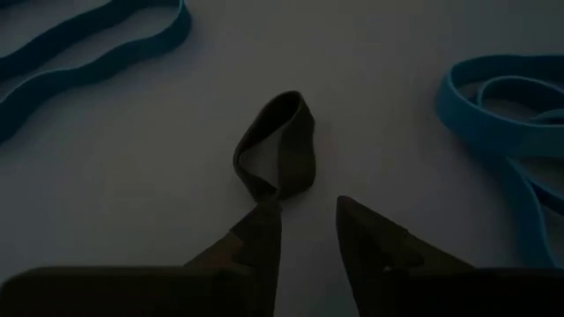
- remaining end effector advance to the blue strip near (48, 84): 6.7 centimetres
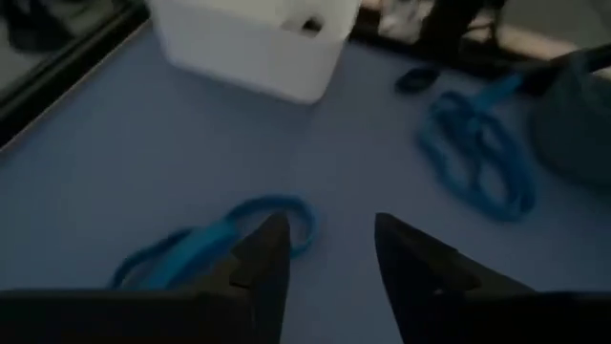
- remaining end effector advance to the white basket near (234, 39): 21.3 centimetres
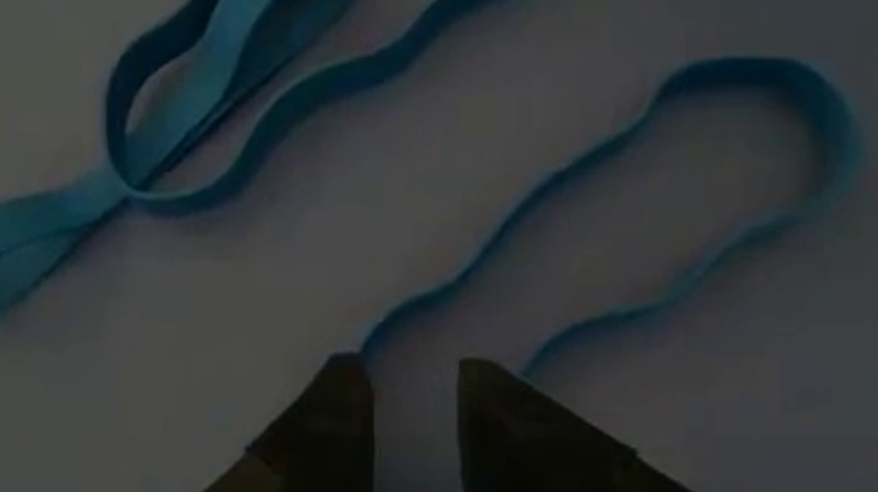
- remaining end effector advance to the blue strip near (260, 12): 12.0 centimetres
